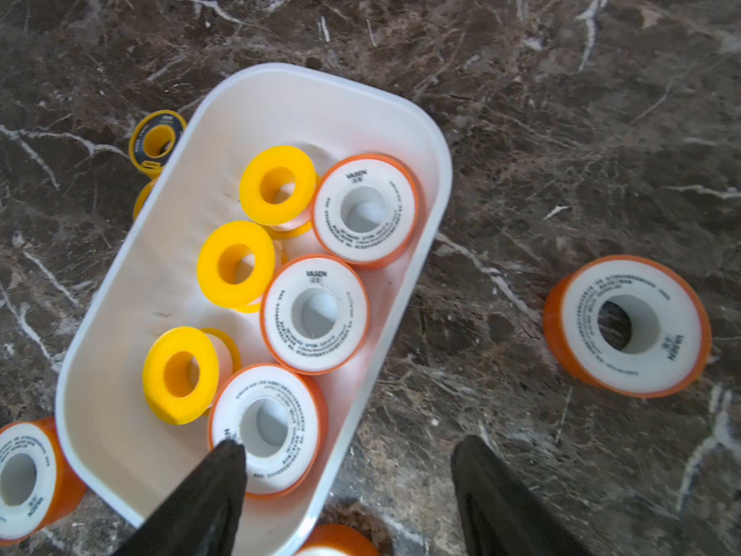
Q1. Lateral offset, tool tip to the sealing tape spool at (x=660, y=362)?
(A) 17 centimetres to the right (B) 17 centimetres to the left
A1. A

Q2. Are your fingers closer to the orange-white spool at (x=327, y=535) or the yellow spool at (x=280, y=167)?
(A) the orange-white spool (B) the yellow spool
A2. A

Q3. which way to nudge the arm for the white storage box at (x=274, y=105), left or right
(A) left (B) right
A3. A

Q4. Advance the TCP 4 centimetres along its approach direction: would it remain short of the sealing tape spool at (x=660, y=362)?
(A) No (B) Yes
A4. B

